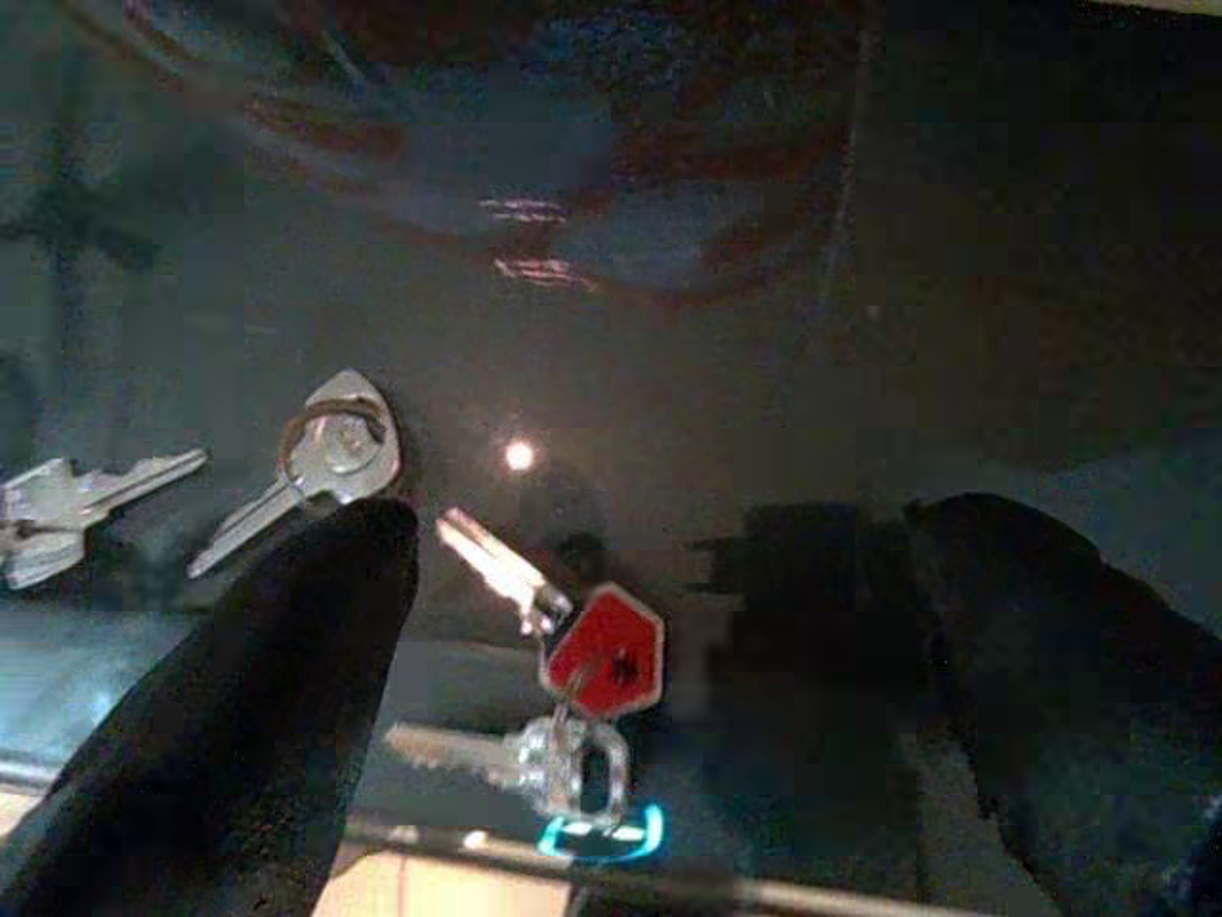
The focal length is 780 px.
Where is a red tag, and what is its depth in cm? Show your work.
Location: (604, 660)
Endpoints: (579, 708), (651, 611)
Apparent span = √((651 − 579)² + (708 − 611)²) = 121 px
Real span ≈ 2.1 cm
Distance from the camera = focal length × real span / apparent span = 780 × 2.1 / 121 = 13.5 cm
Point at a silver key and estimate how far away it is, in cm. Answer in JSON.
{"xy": [337, 459], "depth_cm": 14.1}
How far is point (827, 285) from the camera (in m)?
0.14
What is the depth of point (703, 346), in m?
0.14
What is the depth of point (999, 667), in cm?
7.5
